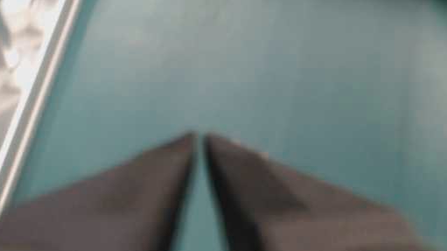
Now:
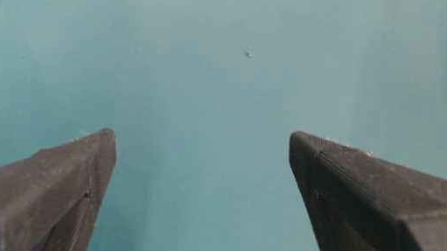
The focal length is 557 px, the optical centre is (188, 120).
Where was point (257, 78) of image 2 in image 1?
hidden
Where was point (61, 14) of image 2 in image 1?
[106, 135]
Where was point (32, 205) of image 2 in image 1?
on the gripper
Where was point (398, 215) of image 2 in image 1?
on the gripper
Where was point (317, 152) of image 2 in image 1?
on the gripper
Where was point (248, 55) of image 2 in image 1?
hidden
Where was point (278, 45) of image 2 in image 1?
hidden
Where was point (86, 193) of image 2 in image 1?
on the gripper
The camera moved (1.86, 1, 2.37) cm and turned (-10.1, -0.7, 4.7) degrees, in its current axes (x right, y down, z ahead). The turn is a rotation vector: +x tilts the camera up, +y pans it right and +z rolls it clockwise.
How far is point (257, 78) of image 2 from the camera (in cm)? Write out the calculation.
Same point in image 1: hidden, so can't triangulate
Depth ~ 24.5 cm
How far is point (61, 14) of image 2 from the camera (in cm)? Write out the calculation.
Same point in image 1: (106, 135)
Lens distortion: small
Corrected for the turn = (106, 135) rotated by (10.1, 0.7, -4.7) degrees = (110, 43)
Parallax in x = 110 - 61 = 49 px
Pixels from centre = 110 - 188 = -78 px
Depth = (focal length * move right - pixels from centre * move ahead) / parallax = (557 * 1.86 - (-78) * 2.37) / 49 = (1036.02 - (-184.86)) / 49 = 1220.88 / 49 = 24.9 cm
